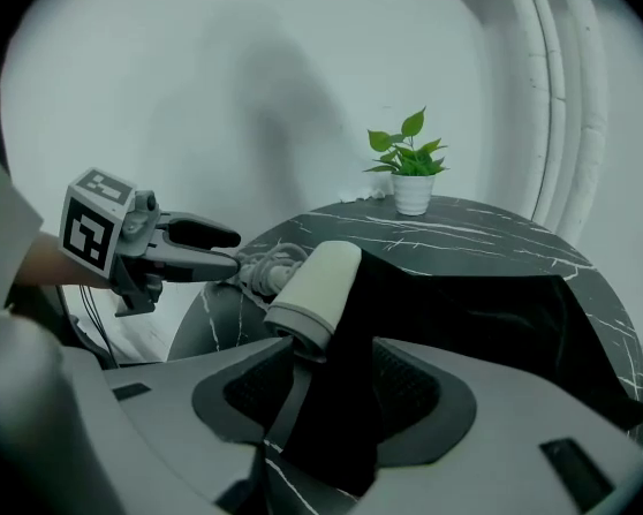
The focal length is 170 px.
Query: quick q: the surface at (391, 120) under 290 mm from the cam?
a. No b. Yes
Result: a.
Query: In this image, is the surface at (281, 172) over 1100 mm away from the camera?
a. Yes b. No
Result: b.
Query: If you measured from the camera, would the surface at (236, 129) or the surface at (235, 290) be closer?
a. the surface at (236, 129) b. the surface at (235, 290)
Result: b.
